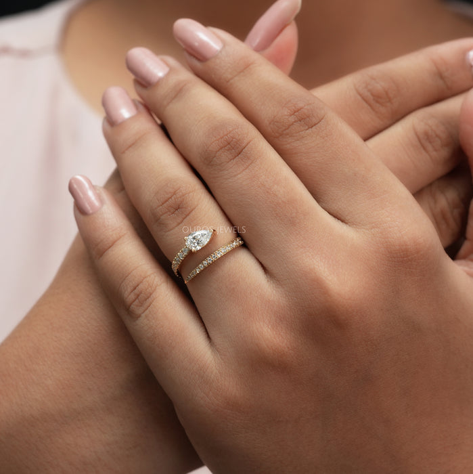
| max dimension of the gold ring band near (214, 258) | 2 centimetres |
